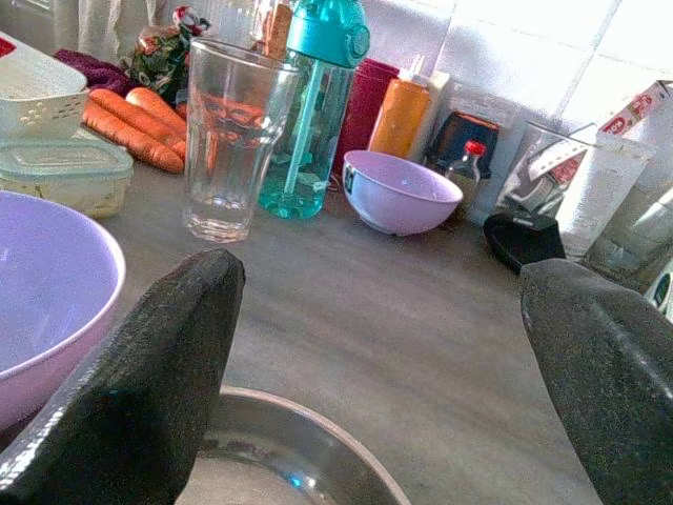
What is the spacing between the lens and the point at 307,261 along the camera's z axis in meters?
0.37

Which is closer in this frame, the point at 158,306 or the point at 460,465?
the point at 158,306

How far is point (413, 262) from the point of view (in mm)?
426

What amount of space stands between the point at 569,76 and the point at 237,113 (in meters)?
0.45

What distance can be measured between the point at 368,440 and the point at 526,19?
0.56m

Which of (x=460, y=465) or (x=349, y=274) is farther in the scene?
(x=349, y=274)

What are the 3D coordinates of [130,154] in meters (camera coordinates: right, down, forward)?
(-0.215, -0.098, 0.445)

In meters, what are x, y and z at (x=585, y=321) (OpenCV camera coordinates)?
(0.043, 0.013, 0.072)

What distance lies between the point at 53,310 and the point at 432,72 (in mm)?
565

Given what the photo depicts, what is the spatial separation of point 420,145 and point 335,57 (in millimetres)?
226

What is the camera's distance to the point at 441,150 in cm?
54.4

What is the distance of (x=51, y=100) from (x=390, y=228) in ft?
1.06

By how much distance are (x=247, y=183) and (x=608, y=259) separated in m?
0.43

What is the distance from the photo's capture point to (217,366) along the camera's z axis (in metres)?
0.08

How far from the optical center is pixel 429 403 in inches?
10.15

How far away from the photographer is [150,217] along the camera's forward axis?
1.176 ft

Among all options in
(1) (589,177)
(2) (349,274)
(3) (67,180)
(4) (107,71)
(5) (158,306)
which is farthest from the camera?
(4) (107,71)

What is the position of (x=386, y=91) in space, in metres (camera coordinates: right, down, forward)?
(0.068, -0.204, 0.551)

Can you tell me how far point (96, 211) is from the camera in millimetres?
322

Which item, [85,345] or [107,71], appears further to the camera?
[107,71]

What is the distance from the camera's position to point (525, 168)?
0.52 meters

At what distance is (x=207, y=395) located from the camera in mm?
77

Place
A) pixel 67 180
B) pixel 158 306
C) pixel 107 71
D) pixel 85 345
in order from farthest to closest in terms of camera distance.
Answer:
1. pixel 107 71
2. pixel 67 180
3. pixel 85 345
4. pixel 158 306
